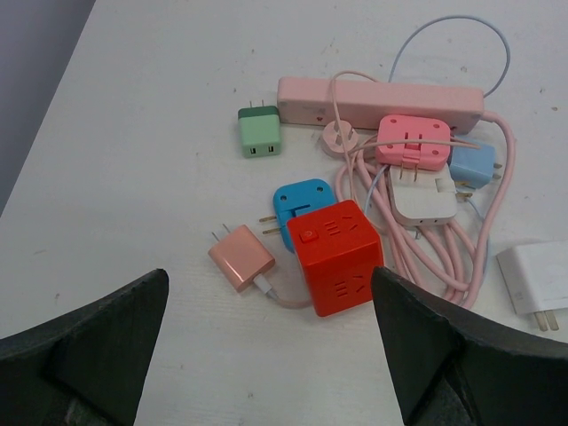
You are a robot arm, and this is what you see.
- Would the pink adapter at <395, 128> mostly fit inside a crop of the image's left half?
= no
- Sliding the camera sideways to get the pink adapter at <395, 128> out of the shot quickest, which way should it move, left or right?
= left
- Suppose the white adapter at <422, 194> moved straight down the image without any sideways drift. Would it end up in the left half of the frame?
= no
